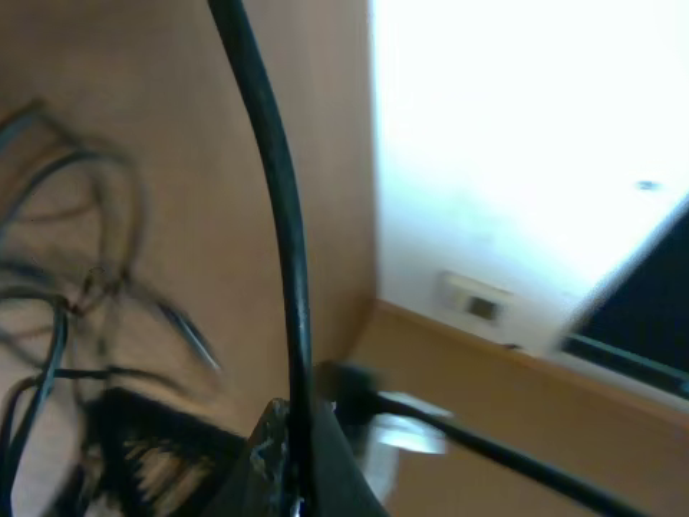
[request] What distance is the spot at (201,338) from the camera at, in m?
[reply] ~0.425 m.
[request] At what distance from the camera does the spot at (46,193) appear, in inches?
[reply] ~9.0 in.
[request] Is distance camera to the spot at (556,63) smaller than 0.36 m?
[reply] No.
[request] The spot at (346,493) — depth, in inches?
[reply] ~2.4 in.
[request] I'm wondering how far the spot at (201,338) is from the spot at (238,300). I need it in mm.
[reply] ~58 mm.
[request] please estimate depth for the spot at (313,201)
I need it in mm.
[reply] ~557 mm.
